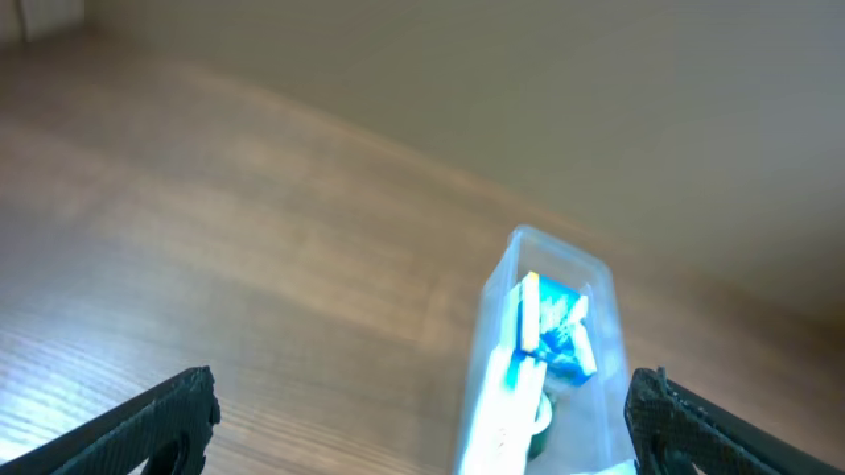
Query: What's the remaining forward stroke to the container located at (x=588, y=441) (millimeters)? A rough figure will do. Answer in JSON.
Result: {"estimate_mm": 223}
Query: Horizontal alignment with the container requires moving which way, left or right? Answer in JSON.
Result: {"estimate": "right"}
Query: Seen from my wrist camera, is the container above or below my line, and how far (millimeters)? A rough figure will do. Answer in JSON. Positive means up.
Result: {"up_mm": -299}
